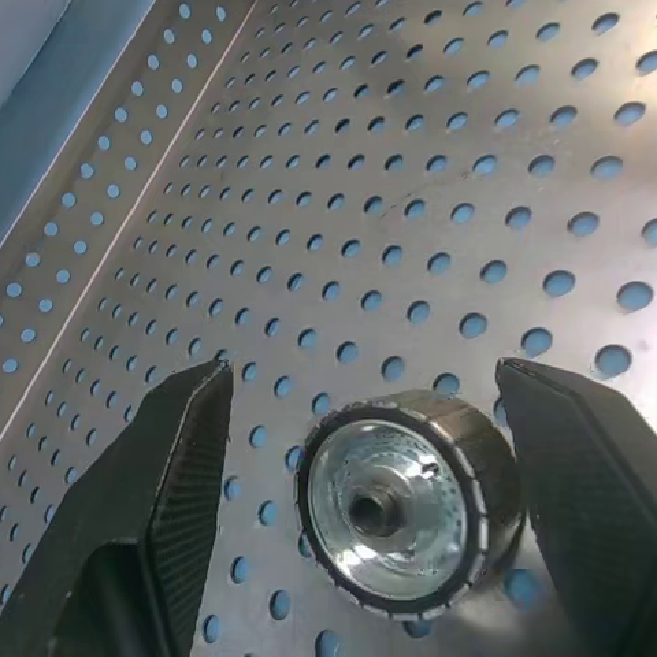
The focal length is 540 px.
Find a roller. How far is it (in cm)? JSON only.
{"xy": [409, 512], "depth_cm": 9.3}
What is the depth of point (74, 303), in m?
0.250
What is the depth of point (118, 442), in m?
0.074
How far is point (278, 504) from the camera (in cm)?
14.3
